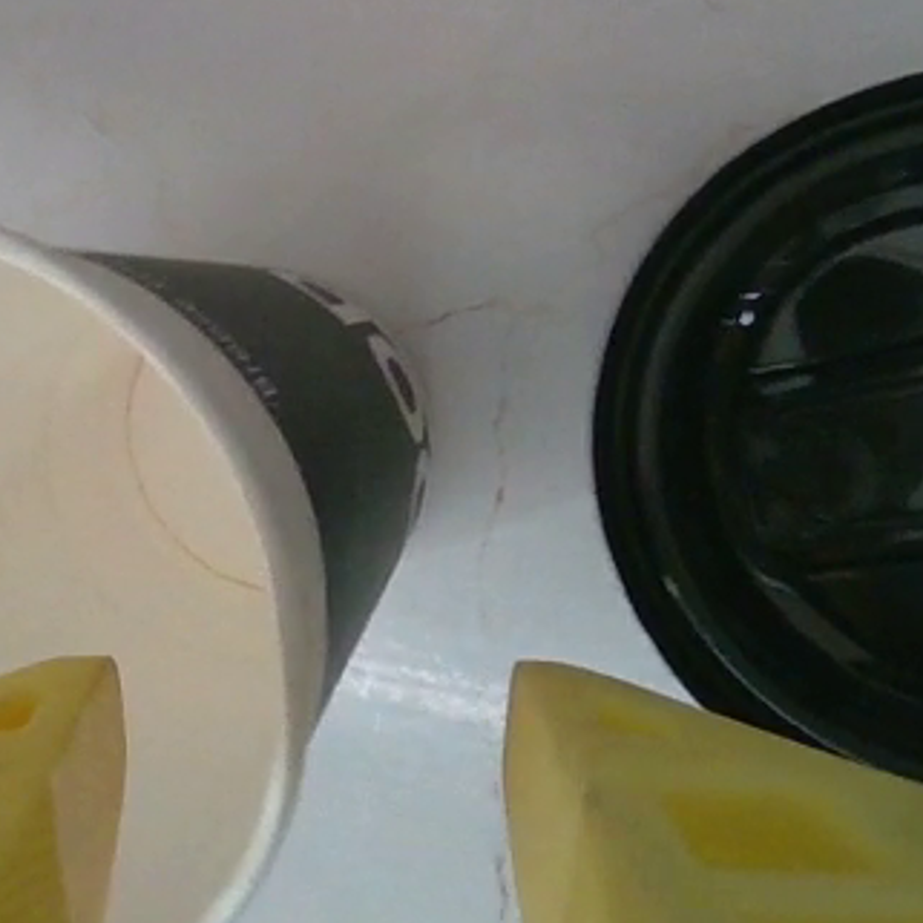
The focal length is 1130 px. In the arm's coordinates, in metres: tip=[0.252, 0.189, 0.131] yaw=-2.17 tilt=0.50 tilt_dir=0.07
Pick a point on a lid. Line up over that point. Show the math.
Lid: pixel (910, 432)
Spot straight below the gripper: (525, 448)
Gap right in the image ≈ 0.056 m
Gap up in the image ≈ 0.013 m
Image right, in the arm's axes = (cos(yaw), sin(yaw)) = (cos(-2.17), sin(-2.17)) = (-0.564, -0.826)
Image up, in the arm's axes = (-sin(yaw), cos(yaw)) = (0.826, -0.564)
Move = gap right × image right + gap up × image up = 0.056 × (-0.564, -0.826) + 0.013 × (0.826, -0.564) = (-0.021, -0.054) m
Goal = tip + move = (0.252, 0.189) + (-0.021, -0.054) = (0.231, 0.135) m
Length of the move = √((-0.021)² + (-0.054)²) = 0.058 m
Lined up to begin with (within 0.02 m)? 0.058 ≥ 0.02, so no
